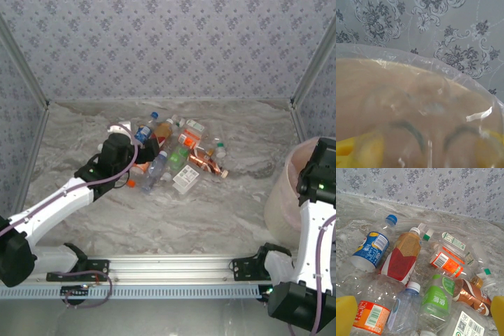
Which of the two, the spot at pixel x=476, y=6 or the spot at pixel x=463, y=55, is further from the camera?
spot at pixel x=463, y=55
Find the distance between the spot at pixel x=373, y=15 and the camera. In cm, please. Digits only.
17.1
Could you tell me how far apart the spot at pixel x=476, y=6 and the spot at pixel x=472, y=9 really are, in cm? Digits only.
0.5
